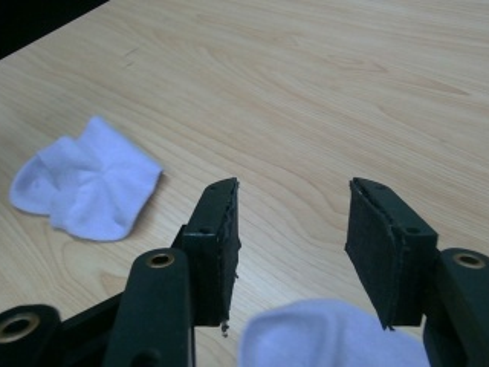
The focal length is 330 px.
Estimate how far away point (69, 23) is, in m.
0.449
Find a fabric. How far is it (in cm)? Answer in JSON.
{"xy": [86, 182], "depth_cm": 24.1}
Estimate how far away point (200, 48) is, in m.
0.366
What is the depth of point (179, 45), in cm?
37.6
